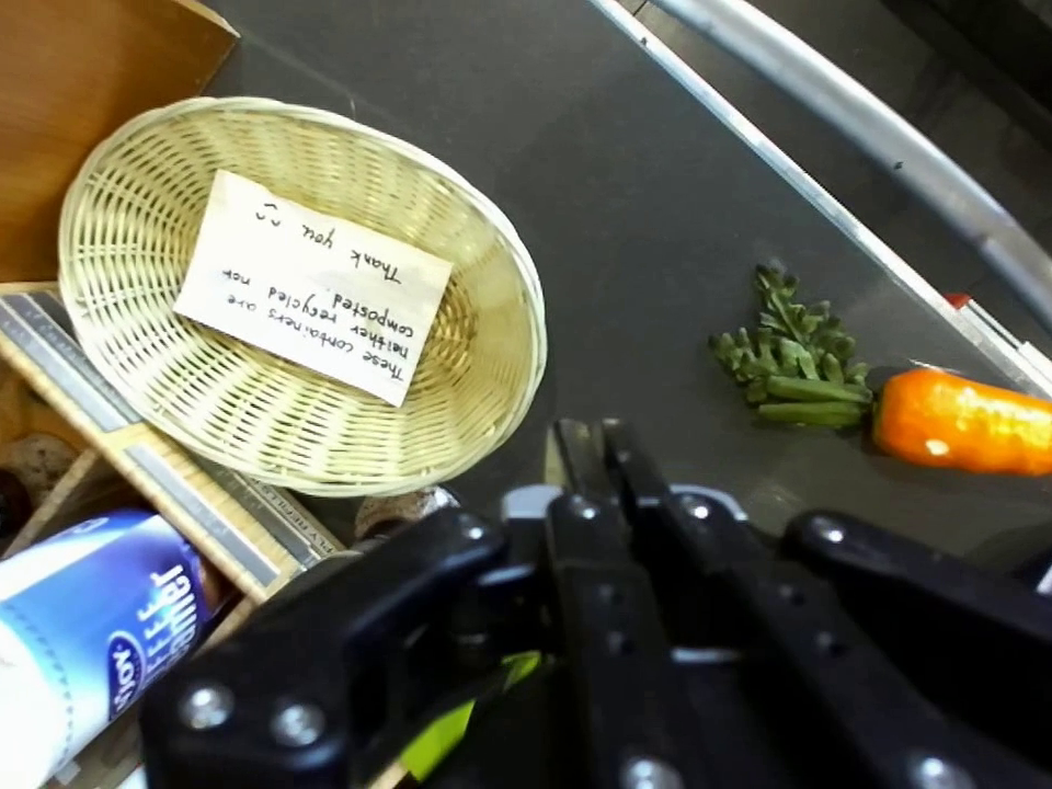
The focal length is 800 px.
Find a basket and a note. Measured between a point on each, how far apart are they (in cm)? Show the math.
Basket: pixel (269, 418), depth ≈ 40.3 cm
Note: pixel (317, 288), depth ≈ 40.8 cm
Offset across the image ≈ 7.0 cm
Depth offset = 40.8 - 40.3 = 0.5 cm
Total distance = sqrt(offset across the image^2 + depth offset^2) = sqrt(7.0^2 + 0.5^2) = 7.0 cm
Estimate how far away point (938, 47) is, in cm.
110.0
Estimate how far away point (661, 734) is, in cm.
7.3
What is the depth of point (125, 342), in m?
0.41
